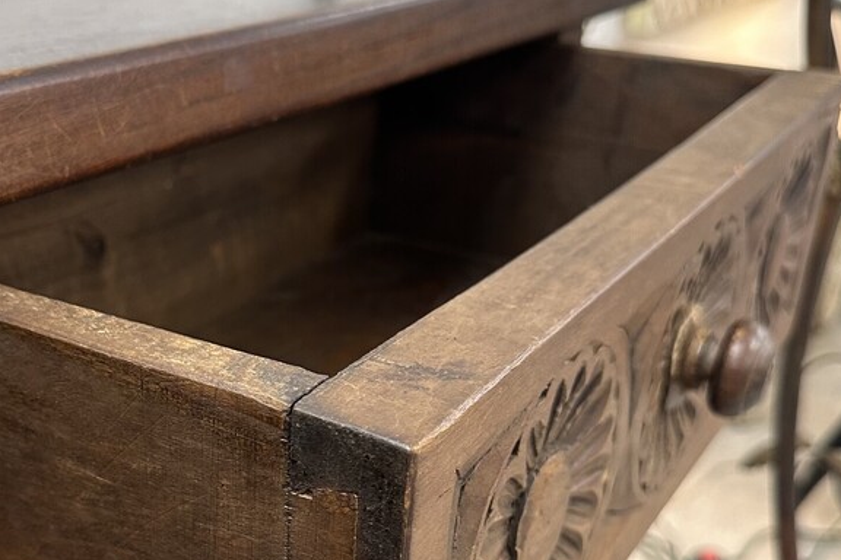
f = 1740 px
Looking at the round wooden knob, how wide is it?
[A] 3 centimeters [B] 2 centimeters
A

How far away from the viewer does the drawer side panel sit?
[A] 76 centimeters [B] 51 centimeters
B

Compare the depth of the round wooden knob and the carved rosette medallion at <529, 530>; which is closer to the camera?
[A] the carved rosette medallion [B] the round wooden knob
A

